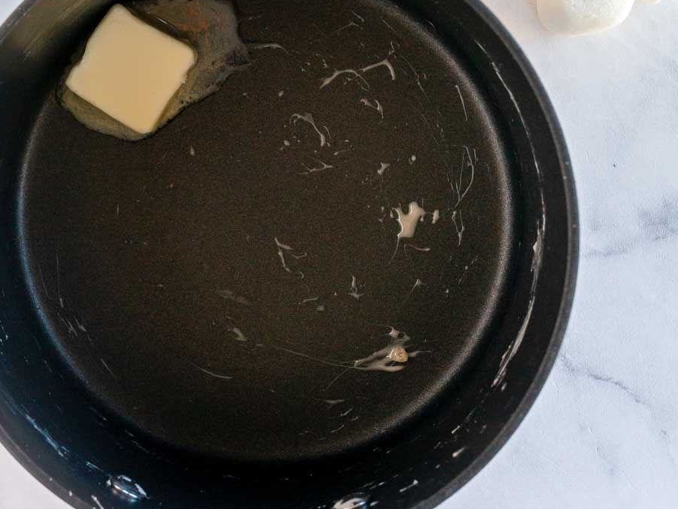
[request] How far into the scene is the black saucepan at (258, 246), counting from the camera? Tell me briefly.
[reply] 495 mm from the camera.
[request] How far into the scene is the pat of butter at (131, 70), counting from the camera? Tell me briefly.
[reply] 480 mm from the camera.
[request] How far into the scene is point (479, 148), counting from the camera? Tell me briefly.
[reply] 494 mm from the camera.
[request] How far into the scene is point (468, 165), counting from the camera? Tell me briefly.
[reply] 494 mm from the camera.
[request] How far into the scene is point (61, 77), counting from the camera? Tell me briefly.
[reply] 499 mm from the camera.
